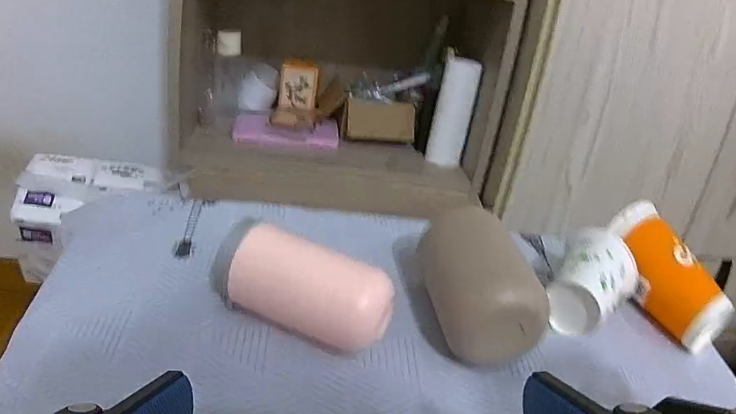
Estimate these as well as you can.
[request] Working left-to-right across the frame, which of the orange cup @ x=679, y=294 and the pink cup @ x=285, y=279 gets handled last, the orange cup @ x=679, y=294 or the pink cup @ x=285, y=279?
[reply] the orange cup
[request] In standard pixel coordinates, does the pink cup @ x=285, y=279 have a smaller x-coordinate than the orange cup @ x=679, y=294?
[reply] yes
